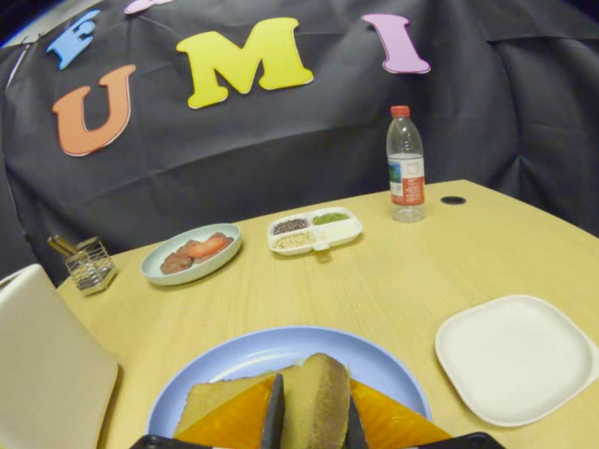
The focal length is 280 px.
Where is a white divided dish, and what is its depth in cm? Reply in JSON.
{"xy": [315, 236], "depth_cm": 47.2}
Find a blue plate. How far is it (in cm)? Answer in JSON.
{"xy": [266, 350], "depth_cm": 24.1}
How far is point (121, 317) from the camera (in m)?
0.347
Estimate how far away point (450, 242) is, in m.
0.406
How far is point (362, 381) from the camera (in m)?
0.193
